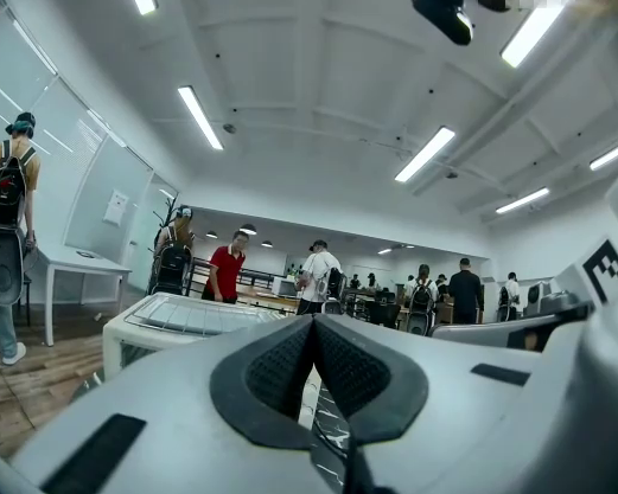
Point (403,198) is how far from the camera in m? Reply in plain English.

Its depth is about 3.74 m.

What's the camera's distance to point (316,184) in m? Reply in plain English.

About 3.59 m.

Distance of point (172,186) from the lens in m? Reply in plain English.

3.08 m, roughly.

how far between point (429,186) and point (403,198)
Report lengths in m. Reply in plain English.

Somewhere around 0.65 m.

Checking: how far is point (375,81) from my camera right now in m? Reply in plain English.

1.79 m or so.

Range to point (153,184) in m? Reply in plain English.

Around 2.58 m.

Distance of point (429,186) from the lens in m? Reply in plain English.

I'd estimate 3.38 m.

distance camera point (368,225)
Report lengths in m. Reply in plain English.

Looks like 3.61 m.

